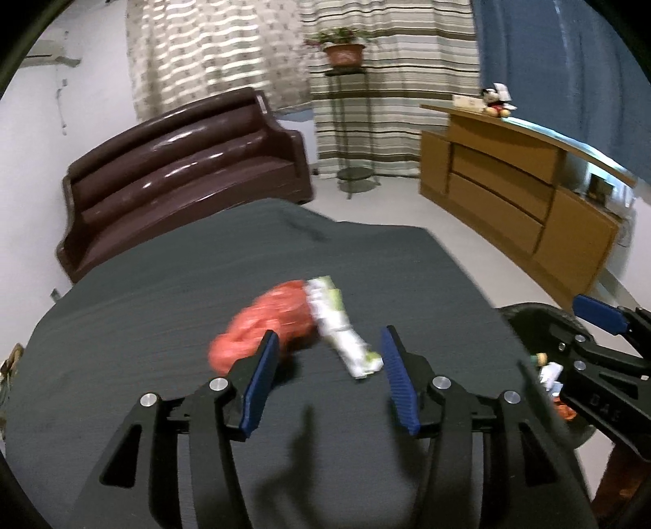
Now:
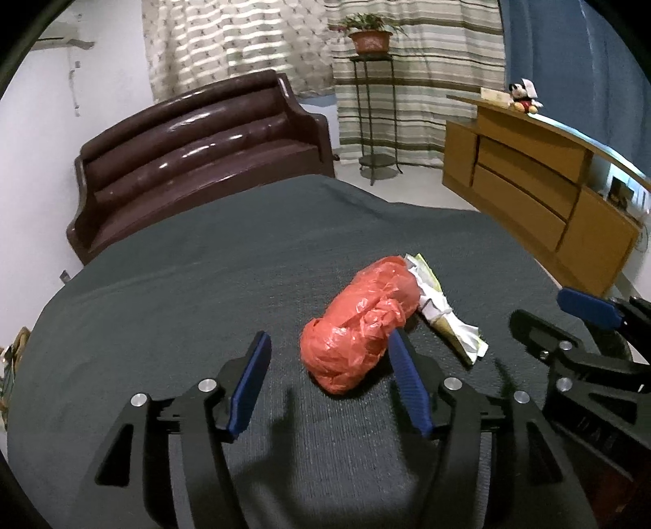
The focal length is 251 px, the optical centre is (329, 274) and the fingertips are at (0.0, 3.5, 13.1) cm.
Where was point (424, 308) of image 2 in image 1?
[318, 326]
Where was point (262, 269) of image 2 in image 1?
[202, 292]
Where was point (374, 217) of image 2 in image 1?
[311, 239]
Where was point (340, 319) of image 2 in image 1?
[232, 336]
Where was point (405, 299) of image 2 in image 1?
[297, 318]
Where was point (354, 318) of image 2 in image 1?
[245, 335]
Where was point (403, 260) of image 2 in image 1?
[304, 284]
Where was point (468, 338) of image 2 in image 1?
[360, 354]
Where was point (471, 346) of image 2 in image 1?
[360, 361]
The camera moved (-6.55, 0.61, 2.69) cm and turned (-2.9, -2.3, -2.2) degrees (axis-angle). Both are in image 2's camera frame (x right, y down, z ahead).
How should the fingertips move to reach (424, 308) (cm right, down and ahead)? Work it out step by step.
In image 1: (318, 326)
Lens distortion: small
Corrected for the turn = (318, 326) rotated by (2.9, 2.3, 2.2) degrees = (326, 313)
Disparity in x = 326 - 424 = -98 px
Pixels from centre = 326 - 329 = -3 px
Depth = (focal length · move right - pixels from centre · move ahead) / disparity = (251 · (-6.55) - (-3) · 2.69) / (-98) = (-1644.05 - (-8.07)) / (-98) = -1635.98 / (-98) = 16.7 cm
Right of the camera ≈ 6.7 cm
Down from the camera ≈ 2.4 cm
Offset = (right, down, depth) - fingertips = (6.7, 2.4, 16.7) - (0.0, 3.5, 13.1) = (6.7, -1.1, 3.6) cm
Is that point where the fingertips would close? no
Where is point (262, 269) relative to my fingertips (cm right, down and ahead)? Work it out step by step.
In image 1: (202, 292)
Lens distortion: too large to triangulate
Depth ≈ 23.5 cm
Right of the camera ≈ -6.5 cm
Down from the camera ≈ -0.4 cm
Offset = (right, down, depth) - fingertips = (-6.5, -0.4, 23.5) - (0.0, 3.5, 13.1) = (-6.5, -3.9, 10.4) cm
Is that point where the fingertips would close? no
